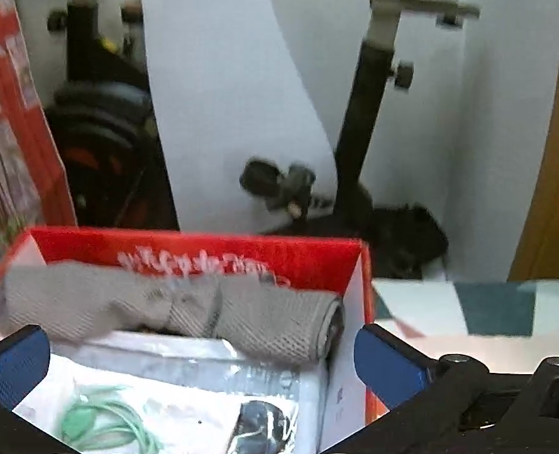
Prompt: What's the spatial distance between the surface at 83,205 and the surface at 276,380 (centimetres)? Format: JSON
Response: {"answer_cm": 88.0}

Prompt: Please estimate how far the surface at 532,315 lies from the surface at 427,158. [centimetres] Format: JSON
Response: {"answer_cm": 81.7}

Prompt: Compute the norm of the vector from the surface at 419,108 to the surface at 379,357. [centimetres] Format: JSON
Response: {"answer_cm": 112.4}

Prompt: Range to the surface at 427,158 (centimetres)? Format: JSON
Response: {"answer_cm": 122.0}

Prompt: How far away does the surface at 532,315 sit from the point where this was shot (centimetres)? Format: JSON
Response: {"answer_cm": 46.2}

